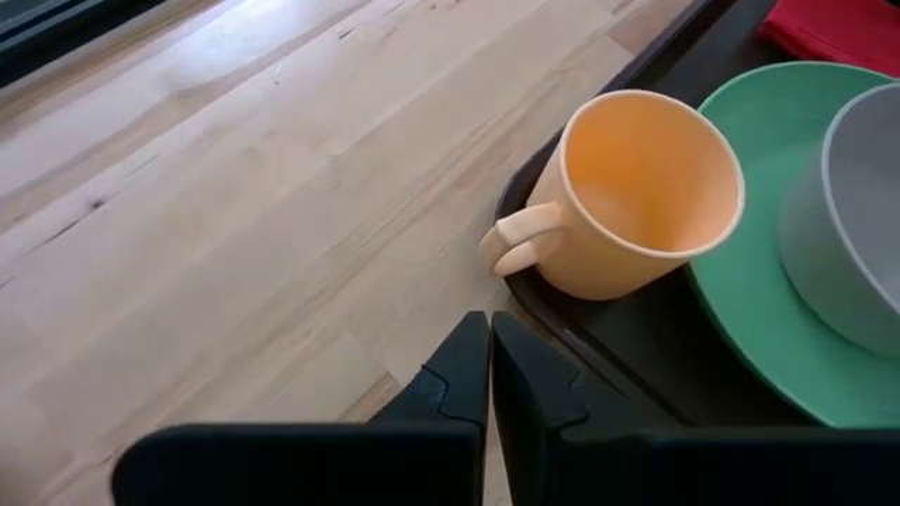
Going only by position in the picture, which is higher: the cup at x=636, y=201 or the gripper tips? the cup at x=636, y=201
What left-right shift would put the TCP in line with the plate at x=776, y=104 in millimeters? right: 217
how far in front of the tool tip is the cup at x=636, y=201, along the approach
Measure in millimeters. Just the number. 173
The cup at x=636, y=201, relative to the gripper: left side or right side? right
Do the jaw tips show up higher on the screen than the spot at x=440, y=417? yes
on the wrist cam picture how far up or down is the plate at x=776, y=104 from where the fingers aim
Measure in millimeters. up: 48
